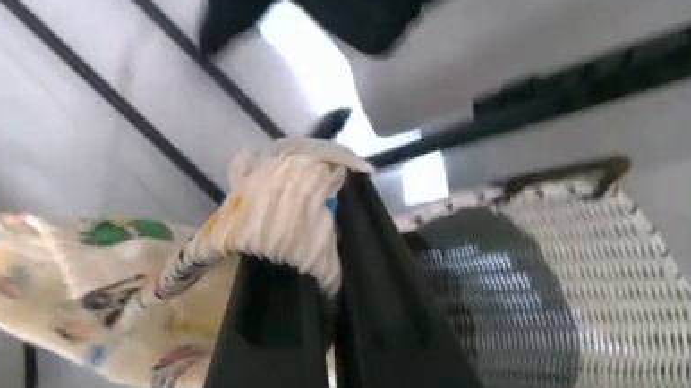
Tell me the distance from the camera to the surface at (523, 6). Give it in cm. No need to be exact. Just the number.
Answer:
76
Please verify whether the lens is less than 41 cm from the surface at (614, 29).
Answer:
No
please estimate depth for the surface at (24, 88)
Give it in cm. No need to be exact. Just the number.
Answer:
69
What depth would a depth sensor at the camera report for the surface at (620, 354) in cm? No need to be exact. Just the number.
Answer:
73
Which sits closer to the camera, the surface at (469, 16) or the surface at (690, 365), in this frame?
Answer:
surface at (690, 365)
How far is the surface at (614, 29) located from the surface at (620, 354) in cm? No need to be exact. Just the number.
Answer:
38
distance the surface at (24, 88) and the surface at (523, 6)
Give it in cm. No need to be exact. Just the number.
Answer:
65
